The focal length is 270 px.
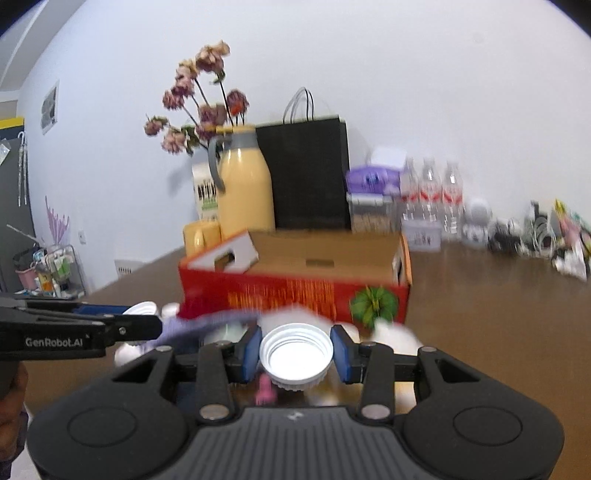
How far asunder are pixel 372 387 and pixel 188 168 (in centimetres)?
104.4

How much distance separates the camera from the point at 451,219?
651mm

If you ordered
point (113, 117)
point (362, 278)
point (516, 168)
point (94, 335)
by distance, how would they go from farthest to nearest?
point (113, 117) → point (516, 168) → point (362, 278) → point (94, 335)

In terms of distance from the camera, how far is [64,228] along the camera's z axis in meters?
1.425

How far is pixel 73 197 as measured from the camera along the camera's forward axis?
4.189 ft

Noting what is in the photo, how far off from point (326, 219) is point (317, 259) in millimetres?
181

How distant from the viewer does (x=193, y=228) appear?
638 millimetres

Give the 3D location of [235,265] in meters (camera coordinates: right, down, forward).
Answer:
(-0.118, -0.002, 0.528)

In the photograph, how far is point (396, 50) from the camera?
0.564m

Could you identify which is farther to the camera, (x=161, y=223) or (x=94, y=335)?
(x=161, y=223)

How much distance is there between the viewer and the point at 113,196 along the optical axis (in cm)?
112.8

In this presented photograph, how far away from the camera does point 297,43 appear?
643mm

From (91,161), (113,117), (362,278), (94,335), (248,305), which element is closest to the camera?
(94,335)

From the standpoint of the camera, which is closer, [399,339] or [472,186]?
[399,339]

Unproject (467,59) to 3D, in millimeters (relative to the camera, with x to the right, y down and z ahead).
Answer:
(488, -591, 498)

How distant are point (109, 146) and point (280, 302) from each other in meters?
1.312

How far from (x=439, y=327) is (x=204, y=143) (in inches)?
30.06

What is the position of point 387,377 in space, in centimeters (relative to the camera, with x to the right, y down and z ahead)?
(2.7, 3.2, 7.2)

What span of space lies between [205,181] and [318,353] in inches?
27.97

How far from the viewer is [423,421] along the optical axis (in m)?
0.049

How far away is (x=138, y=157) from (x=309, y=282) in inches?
43.08

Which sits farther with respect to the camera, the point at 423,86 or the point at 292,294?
the point at 423,86

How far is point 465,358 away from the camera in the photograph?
0.843 feet
